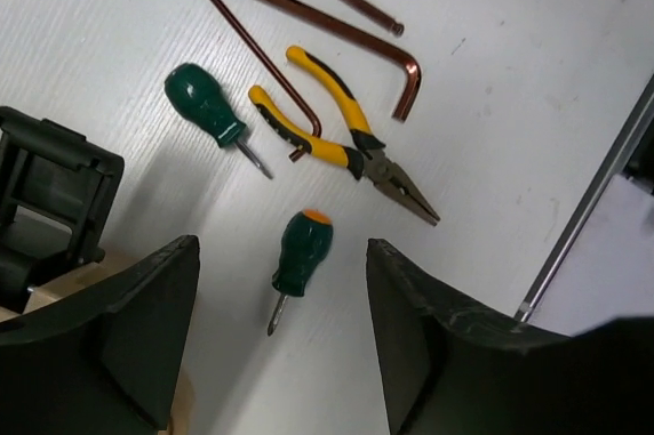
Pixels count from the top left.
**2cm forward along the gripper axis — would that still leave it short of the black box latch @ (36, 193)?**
Yes

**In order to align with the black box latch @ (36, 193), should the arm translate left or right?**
Pretty sure it's left.

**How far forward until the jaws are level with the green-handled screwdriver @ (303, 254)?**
Estimated 81mm.

